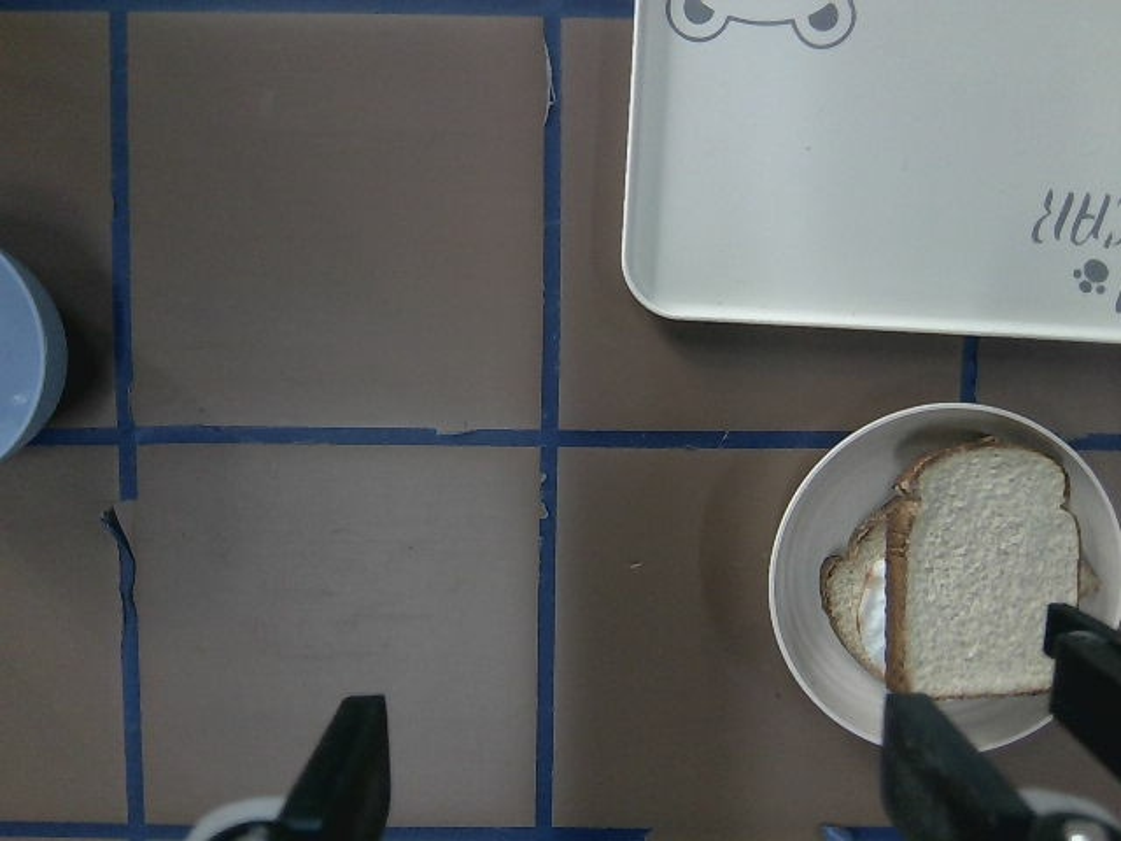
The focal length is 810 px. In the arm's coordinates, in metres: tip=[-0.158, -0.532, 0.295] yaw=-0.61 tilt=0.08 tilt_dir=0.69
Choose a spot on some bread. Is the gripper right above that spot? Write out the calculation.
Bread: at (983, 530)
Spot straight below the gripper: (580, 504)
Offset right in the picture ≈ 0.215 m
Offset up in the picture ≈ -0.013 m
Picture right, in the arm's axes = (cos(yaw), sin(yaw)) = (cos(-0.61), sin(-0.61)) = (0.820, -0.573)
Picture up, in the arm's axes = (-sin(yaw), cos(yaw)) = (0.573, 0.820)
Move = offset right × picture right + offset up × picture up = 0.215 × (0.820, -0.573) + (-0.013) × (0.573, 0.820) = (0.169, -0.134) m
New position = tip + move = (-0.158, -0.532) + (0.169, -0.134) = (0.011, -0.666) m
Distance to move = √(0.169² + (-0.134)²) = 0.216 m
Lined up (within 0.02 m)? 0.216 ≥ 0.02, so no
